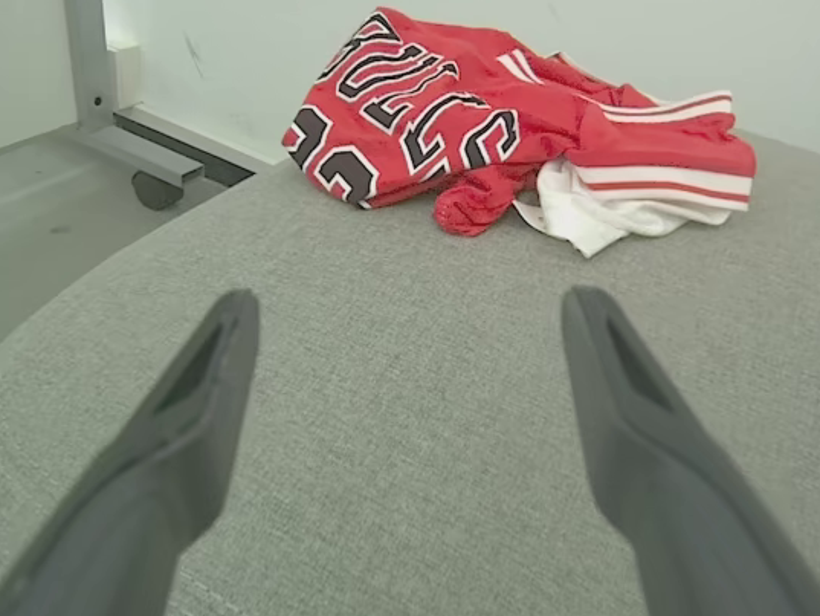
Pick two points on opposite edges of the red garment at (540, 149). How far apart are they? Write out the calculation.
Physical span ~ 23.4 cm
Opposite edges: (315, 87), (746, 206)
Span in the image = sqrt((746 - 315)**2 + (206 - 87)**2) = 447 px
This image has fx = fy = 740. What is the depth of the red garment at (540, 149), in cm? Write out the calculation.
Depth = focal length * physical span / span in the image = 740 * 23.4 / 447 = 38.7 cm
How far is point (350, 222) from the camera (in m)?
0.360
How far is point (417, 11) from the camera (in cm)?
79.2
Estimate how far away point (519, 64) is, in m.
0.445
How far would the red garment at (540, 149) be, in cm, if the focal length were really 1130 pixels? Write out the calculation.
Depth = focal length * physical span / span in the image = 1130 * 23.4 / 447 = 59.2 cm
